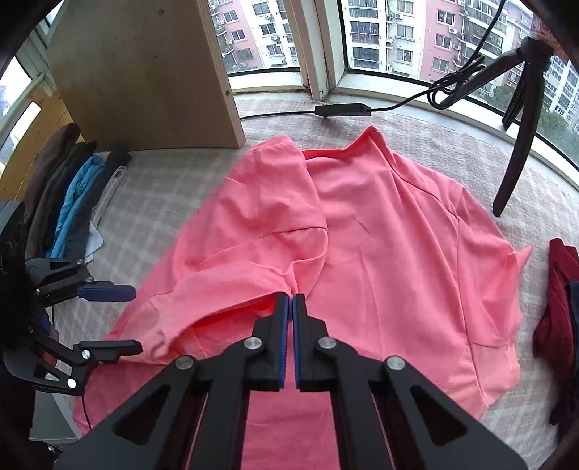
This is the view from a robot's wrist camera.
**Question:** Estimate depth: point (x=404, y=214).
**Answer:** Roughly 164 mm

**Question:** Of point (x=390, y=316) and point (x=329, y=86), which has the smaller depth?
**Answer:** Point (x=390, y=316)

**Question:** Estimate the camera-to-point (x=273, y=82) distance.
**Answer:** Roughly 277 mm

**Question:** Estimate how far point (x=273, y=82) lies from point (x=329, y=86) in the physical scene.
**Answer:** Roughly 89 mm

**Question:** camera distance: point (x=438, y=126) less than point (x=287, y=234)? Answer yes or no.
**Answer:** No

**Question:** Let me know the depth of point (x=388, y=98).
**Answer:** Roughly 233 mm

